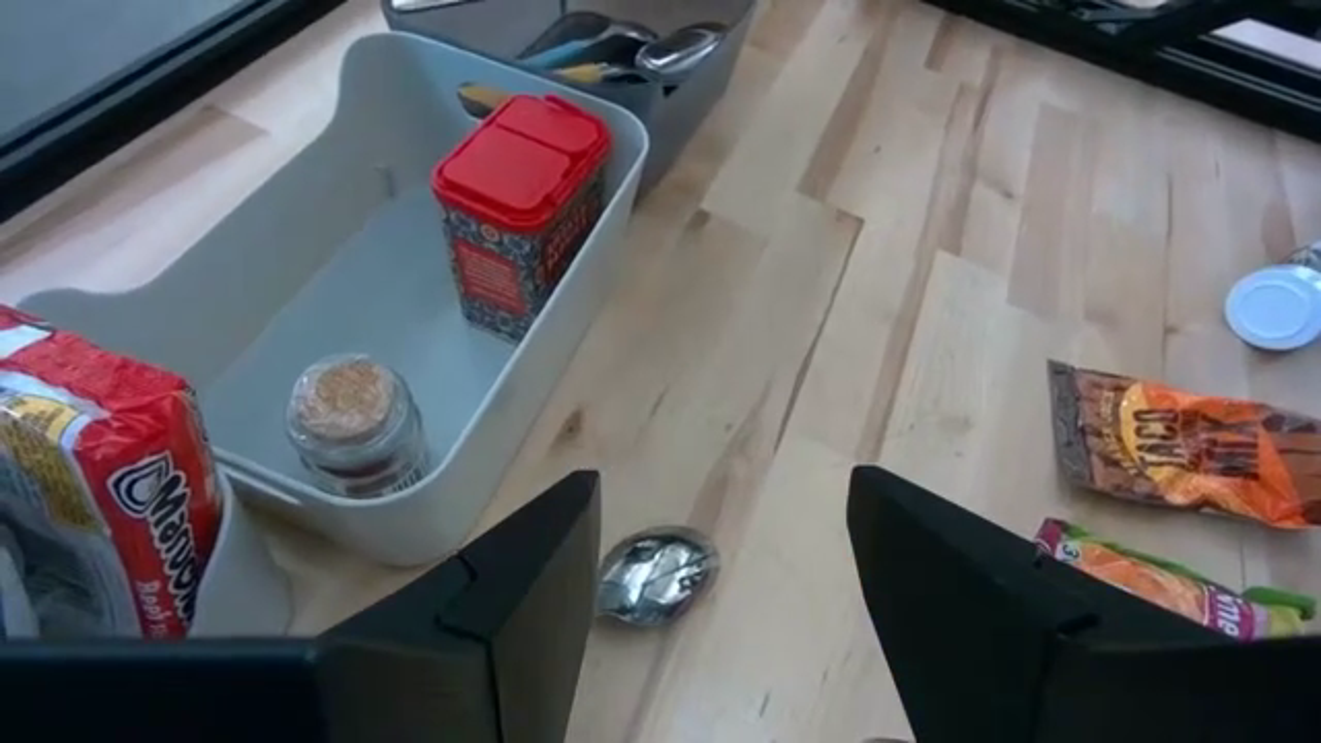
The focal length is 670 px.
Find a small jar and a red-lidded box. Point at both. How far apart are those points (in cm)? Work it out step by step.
Small jar: at (351, 415), depth: about 20.5 cm
Red-lidded box: at (521, 178), depth: about 24.2 cm
Offset across the image: about 9.5 cm
Depth offset = 24.2 - 20.5 = 3.7 cm
Total distance = sqrt(offset across the image^2 + depth offset^2) = sqrt(9.5^2 + 3.7^2) = 10.2 cm
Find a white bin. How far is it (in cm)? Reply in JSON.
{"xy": [314, 279], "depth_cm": 30.5}
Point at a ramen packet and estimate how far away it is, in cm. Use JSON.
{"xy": [1158, 444], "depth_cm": 31.3}
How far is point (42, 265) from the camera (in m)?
0.291
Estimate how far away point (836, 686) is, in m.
0.242
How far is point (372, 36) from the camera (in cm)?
28.5
